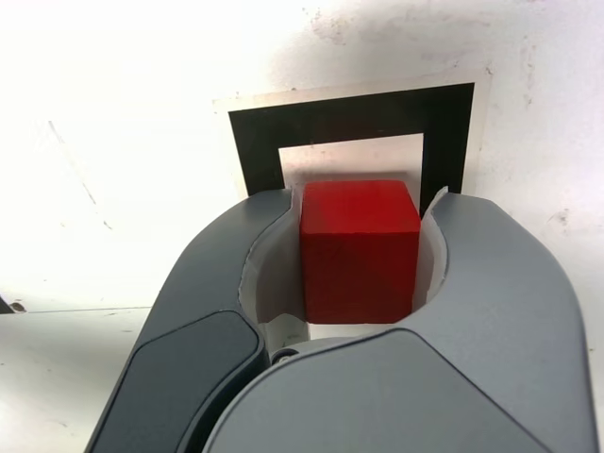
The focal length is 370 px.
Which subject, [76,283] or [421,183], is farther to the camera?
[76,283]

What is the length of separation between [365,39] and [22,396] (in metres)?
0.36

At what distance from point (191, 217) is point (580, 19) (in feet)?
0.57

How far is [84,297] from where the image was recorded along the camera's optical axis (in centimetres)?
22.1

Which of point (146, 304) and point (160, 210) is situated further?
point (146, 304)

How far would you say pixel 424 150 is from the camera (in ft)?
0.51

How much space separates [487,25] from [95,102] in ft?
0.51

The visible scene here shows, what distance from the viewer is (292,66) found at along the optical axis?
0.14 meters

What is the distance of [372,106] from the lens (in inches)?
5.80

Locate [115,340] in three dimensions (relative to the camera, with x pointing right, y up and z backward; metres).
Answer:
(-0.122, -0.075, -0.242)

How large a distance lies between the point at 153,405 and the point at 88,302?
0.19 meters

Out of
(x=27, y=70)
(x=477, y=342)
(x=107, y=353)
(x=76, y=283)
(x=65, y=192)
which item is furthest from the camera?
(x=107, y=353)

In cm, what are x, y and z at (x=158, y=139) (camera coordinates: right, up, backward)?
(-6.2, 3.8, -16.0)

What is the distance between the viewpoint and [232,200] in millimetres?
176

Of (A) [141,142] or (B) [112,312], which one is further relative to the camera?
(B) [112,312]

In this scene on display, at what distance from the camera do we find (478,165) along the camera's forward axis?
0.521 feet

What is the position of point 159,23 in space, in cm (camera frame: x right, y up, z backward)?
(-5.1, 7.5, -13.5)

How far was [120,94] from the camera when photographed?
150 millimetres

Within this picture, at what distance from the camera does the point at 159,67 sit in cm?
14.3

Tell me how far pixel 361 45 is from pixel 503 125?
0.07 m

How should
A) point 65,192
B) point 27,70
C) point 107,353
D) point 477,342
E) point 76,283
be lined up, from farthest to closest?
point 107,353 > point 76,283 > point 65,192 > point 27,70 > point 477,342

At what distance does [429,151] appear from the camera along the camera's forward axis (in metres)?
0.16

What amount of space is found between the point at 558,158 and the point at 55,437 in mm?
433
